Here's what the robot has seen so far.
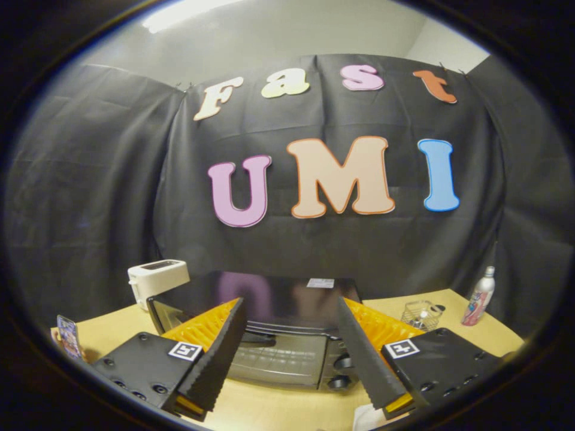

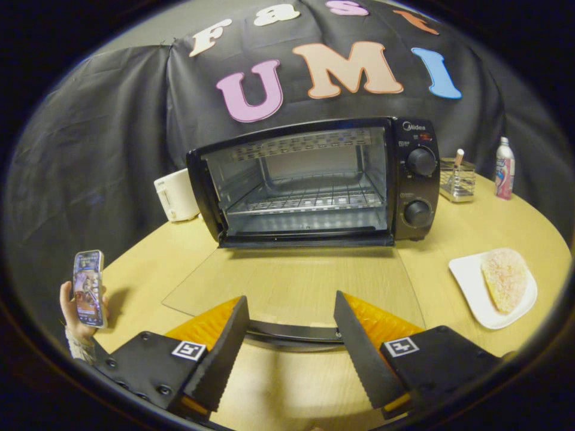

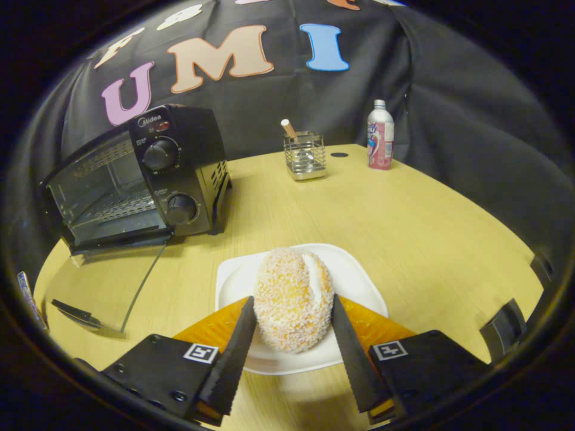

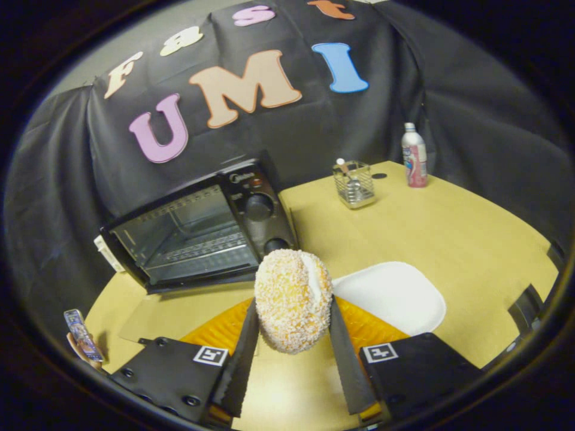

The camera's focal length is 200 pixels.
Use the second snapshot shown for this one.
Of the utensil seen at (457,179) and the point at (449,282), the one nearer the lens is the point at (449,282).
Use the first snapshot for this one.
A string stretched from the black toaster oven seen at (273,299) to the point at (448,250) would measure 65.1 centimetres.
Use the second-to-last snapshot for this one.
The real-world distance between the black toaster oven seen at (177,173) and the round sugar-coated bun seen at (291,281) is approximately 17.2 centimetres.
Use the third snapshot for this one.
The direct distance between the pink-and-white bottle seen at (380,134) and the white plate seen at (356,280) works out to 36.1 centimetres.
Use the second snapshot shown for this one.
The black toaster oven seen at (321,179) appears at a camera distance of 42.4 centimetres.
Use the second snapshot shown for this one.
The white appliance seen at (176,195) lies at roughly 47.7 centimetres from the camera.
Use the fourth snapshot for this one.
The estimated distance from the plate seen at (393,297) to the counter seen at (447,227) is 20.4 centimetres.
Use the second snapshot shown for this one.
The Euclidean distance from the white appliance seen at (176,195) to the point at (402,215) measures 52.1 centimetres.
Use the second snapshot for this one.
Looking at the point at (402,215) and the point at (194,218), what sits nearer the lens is the point at (402,215).
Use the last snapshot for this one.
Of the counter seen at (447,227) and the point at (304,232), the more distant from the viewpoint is the point at (304,232).
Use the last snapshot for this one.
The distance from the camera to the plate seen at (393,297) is 20.1 centimetres.
